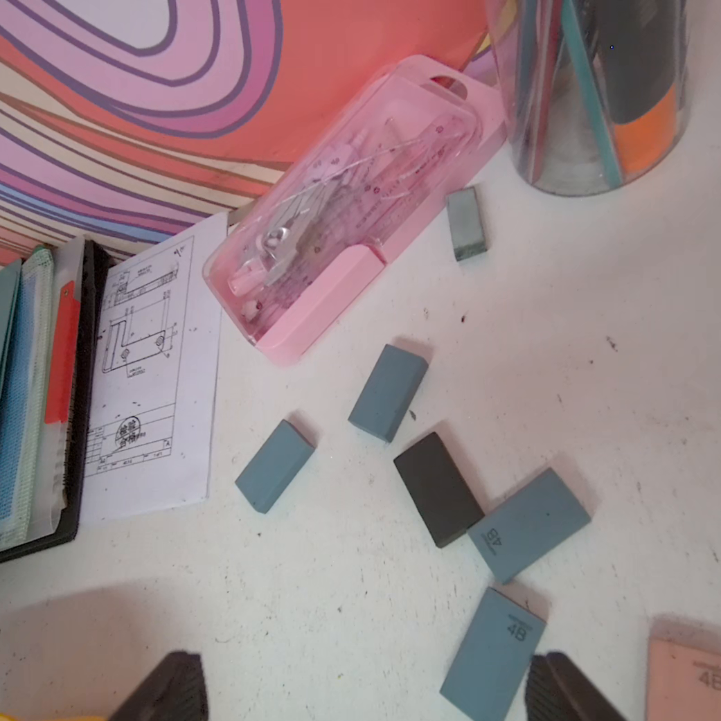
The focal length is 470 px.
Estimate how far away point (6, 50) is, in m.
0.281
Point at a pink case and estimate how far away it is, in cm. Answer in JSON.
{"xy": [412, 140], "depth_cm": 29.0}
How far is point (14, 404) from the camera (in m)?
0.355
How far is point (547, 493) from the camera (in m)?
0.201
